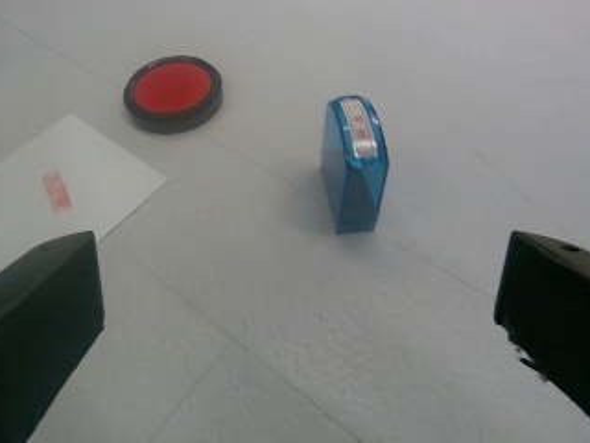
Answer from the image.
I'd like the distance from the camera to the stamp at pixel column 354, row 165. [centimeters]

18.0 cm

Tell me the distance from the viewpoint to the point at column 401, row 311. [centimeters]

19.9 cm

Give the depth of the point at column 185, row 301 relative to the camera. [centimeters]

20.1 cm

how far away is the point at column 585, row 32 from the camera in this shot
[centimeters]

31.9 cm

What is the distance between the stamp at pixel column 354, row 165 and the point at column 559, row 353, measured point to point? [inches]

4.5 in

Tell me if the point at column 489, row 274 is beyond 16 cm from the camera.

Yes

